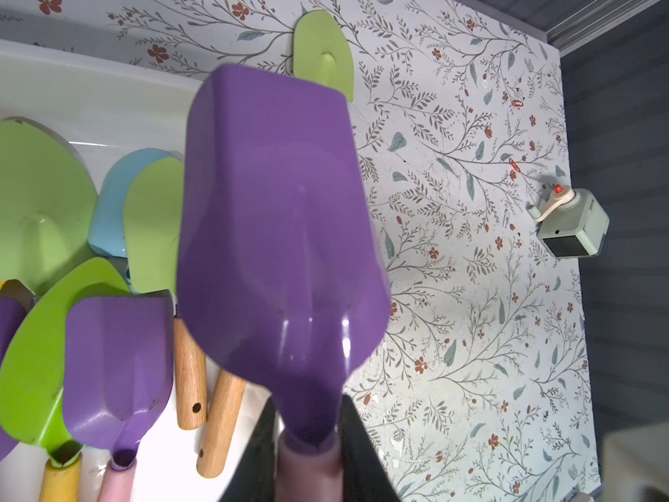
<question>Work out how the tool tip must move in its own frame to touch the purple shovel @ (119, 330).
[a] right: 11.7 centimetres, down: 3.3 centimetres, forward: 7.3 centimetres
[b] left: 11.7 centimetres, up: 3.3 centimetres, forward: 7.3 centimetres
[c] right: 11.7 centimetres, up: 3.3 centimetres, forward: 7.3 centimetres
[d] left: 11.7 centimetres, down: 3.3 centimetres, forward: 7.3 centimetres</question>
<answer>d</answer>
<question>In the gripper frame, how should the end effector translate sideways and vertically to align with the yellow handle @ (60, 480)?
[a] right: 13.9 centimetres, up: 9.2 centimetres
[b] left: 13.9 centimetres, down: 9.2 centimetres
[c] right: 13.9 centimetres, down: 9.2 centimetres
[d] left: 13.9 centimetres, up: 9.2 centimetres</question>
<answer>b</answer>
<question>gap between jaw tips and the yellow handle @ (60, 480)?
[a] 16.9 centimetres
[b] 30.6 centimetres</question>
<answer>a</answer>
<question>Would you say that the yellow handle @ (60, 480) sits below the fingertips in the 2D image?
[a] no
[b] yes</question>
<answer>b</answer>
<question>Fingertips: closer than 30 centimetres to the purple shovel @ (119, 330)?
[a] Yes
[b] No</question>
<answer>a</answer>
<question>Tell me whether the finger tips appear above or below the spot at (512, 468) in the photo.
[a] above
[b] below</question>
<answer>a</answer>
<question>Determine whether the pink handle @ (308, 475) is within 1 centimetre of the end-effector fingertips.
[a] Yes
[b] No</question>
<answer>b</answer>
